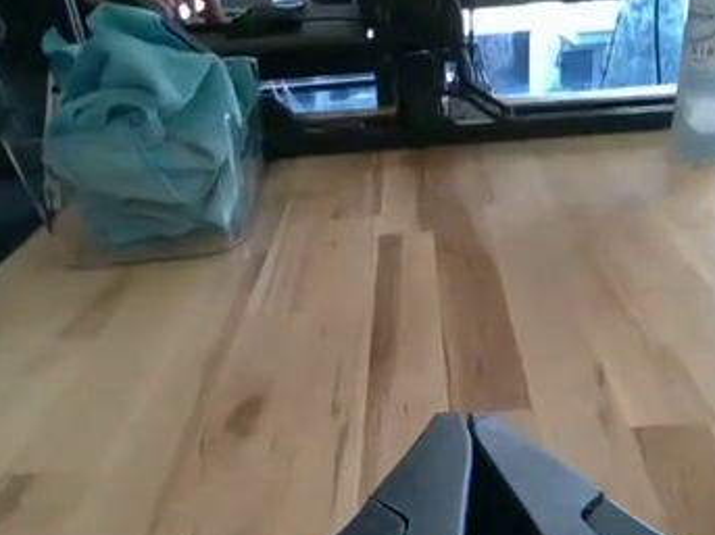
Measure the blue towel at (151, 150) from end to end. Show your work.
Physical size ≈ 16.9 cm
Edge pixels: (151, 13), (151, 240)
Apparent size = 240 - 13 = 227 px
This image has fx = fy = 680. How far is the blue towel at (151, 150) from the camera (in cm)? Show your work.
Distance from the camera = focal length × physical size / apparent size = 680 × 16.9 / 227 = 50.6 cm
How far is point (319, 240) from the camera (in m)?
0.549
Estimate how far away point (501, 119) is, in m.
0.735
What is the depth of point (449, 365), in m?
0.389
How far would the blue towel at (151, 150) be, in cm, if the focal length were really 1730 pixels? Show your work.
Distance from the camera = focal length × physical size / apparent size = 1730 × 16.9 / 227 = 128.8 cm
